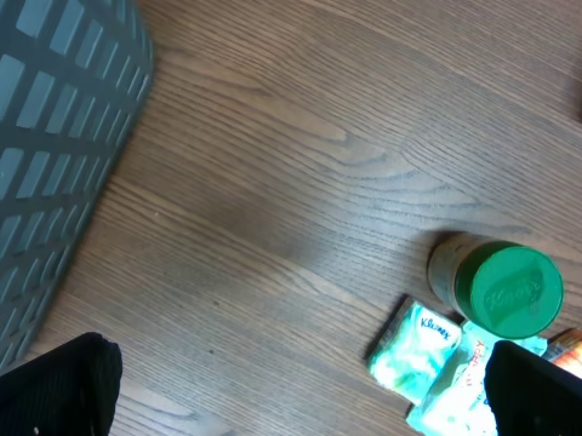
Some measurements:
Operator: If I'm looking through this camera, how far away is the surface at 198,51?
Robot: 33.4 centimeters.
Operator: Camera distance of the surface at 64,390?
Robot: 7.9 centimeters.
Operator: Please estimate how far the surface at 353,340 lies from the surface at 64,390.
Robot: 29.9 centimeters.
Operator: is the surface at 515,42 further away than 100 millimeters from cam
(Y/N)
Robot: Y.
